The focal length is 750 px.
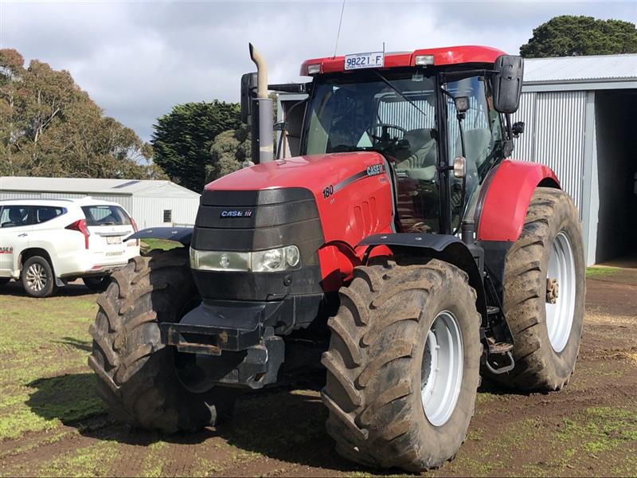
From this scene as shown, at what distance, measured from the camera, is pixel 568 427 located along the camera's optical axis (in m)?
5.25

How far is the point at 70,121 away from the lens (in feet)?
155

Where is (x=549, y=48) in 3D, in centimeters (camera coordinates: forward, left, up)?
(4872, -1508, 1238)

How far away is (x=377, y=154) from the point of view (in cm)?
540

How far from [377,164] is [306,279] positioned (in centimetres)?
116

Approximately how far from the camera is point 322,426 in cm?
521

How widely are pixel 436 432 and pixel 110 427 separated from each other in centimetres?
232

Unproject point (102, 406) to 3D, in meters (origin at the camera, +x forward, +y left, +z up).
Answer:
(5.72, 1.66, -1.28)

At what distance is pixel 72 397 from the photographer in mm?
6047

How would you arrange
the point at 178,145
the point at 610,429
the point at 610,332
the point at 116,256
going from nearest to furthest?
the point at 610,429 < the point at 610,332 < the point at 116,256 < the point at 178,145

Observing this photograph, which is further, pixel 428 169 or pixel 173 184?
pixel 173 184

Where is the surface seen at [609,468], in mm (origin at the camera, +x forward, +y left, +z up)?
(4426, -1724, -1356)

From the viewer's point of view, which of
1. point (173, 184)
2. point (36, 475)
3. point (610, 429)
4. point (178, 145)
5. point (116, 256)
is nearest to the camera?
point (36, 475)

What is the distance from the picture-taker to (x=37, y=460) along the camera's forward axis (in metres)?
4.52

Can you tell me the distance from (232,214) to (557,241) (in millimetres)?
3593

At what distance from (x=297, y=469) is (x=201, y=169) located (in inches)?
1966

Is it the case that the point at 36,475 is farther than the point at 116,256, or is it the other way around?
the point at 116,256

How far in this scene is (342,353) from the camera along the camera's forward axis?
407 centimetres

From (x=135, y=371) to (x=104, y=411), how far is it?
110 cm

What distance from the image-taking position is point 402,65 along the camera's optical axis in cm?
551

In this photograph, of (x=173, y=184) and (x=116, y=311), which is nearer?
(x=116, y=311)

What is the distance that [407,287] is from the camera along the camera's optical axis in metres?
4.26

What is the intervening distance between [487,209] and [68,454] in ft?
11.5
